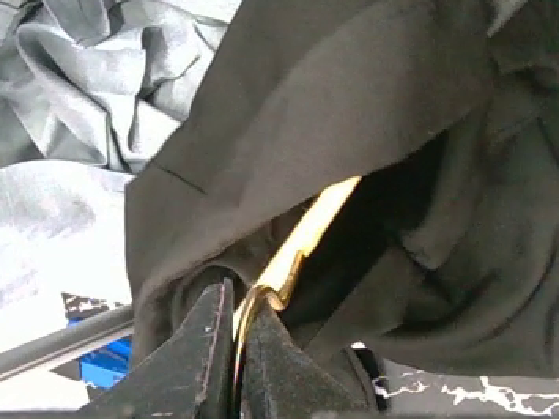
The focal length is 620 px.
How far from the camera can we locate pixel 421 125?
0.587ft

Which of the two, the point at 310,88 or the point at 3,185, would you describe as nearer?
the point at 310,88

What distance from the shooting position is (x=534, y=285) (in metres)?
0.372

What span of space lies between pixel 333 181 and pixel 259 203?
0.022m

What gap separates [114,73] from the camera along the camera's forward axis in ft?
1.424

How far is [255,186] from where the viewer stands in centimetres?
17.8

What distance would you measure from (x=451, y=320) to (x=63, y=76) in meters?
0.318

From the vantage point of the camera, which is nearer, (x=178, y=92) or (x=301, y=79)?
(x=301, y=79)

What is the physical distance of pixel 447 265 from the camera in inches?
16.02

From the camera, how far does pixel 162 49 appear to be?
44.8 centimetres

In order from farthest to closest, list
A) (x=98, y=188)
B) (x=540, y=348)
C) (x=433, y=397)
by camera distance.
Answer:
1. (x=98, y=188)
2. (x=433, y=397)
3. (x=540, y=348)

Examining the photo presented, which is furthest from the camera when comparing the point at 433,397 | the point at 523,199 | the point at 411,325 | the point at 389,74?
the point at 433,397

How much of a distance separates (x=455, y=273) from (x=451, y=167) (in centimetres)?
12.2

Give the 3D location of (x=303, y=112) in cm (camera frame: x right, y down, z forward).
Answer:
(0.7, -2.8, 17.9)

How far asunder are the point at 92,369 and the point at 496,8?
1.714 feet

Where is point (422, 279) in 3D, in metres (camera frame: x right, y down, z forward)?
(0.094, 0.046, 0.409)

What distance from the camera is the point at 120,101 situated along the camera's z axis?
0.441 metres

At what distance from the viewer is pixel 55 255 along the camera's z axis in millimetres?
536

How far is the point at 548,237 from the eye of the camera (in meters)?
0.359

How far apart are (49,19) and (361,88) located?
300 millimetres

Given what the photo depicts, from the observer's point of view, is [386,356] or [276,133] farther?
[386,356]

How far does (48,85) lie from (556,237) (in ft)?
1.132

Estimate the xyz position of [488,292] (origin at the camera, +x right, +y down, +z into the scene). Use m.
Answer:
(0.130, 0.052, 0.391)
